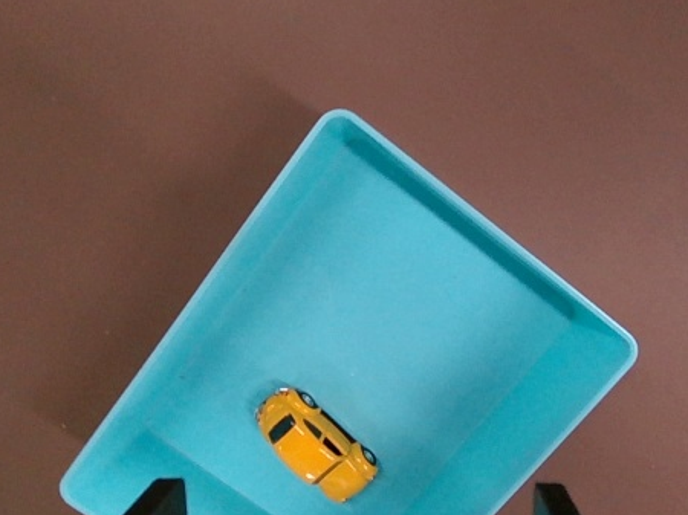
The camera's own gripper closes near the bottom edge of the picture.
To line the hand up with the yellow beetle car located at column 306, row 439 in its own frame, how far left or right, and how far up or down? left 6.2 cm, down 9.7 cm
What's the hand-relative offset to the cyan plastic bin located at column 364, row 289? left 1.7 cm, up 1.8 cm, forward 30.4 cm
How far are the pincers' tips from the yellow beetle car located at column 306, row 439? 30.9 cm
